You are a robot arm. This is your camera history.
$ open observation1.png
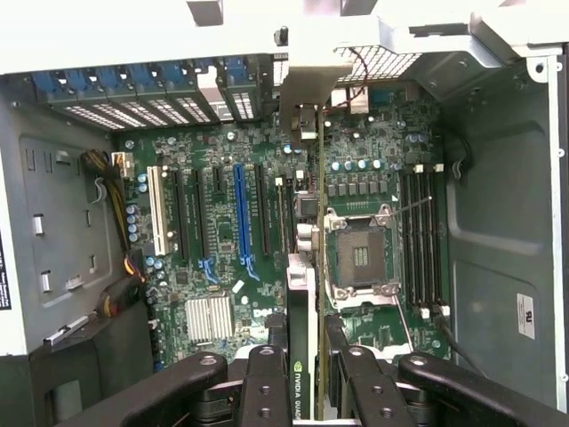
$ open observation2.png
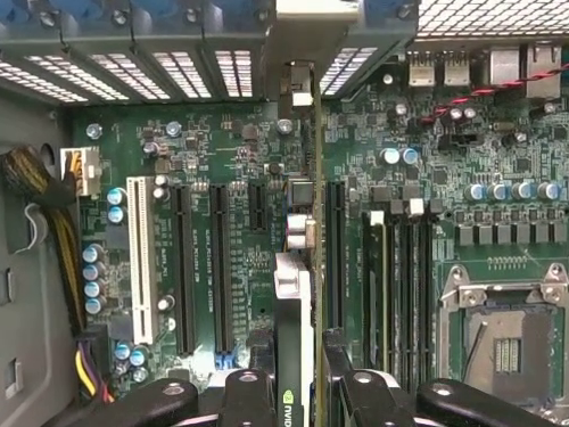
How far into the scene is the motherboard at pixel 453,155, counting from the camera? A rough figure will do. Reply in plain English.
The depth is 10 in.

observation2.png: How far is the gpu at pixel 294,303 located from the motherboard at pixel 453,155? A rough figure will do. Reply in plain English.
Roughly 6 in in a straight line.

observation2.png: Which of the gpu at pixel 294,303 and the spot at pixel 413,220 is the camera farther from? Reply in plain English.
The spot at pixel 413,220 is farther.

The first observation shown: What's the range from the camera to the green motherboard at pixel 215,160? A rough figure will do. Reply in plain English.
14 in from the camera.

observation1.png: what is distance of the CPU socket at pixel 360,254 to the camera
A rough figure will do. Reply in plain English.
Looks like 14 in.

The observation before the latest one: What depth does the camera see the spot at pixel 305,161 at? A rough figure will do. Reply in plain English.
Close to 14 in.

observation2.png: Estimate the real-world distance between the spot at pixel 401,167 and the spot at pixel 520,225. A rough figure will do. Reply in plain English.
Just about 3 in.

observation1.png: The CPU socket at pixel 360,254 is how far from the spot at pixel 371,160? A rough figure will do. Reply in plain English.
Close to 4 in.

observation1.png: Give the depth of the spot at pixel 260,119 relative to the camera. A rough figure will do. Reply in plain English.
Estimated at 14 in.

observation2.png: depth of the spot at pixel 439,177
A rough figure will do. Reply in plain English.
Depth: 10 in.

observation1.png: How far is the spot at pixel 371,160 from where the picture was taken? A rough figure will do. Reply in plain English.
About 14 in.

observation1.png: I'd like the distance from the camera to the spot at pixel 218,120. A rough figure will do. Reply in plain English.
13 in.

